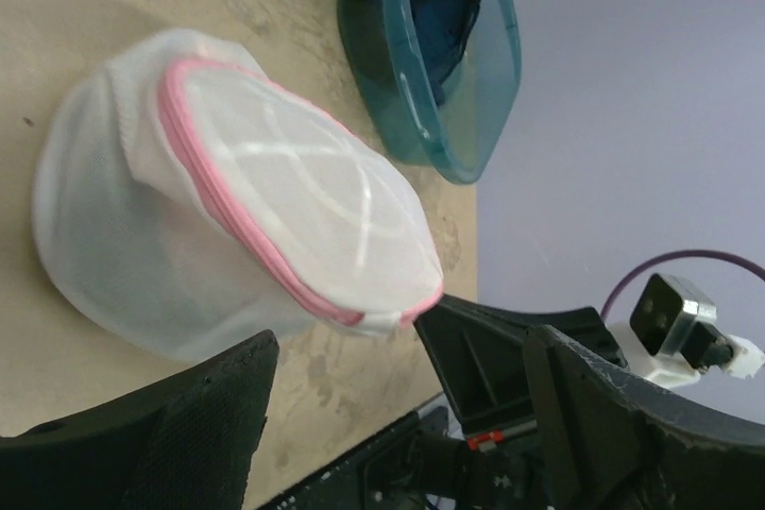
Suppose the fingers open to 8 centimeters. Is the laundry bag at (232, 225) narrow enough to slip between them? No.
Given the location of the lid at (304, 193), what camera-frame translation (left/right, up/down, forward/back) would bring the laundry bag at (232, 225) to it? Right 2.0 centimeters, up 1.4 centimeters and forward 1.9 centimeters.
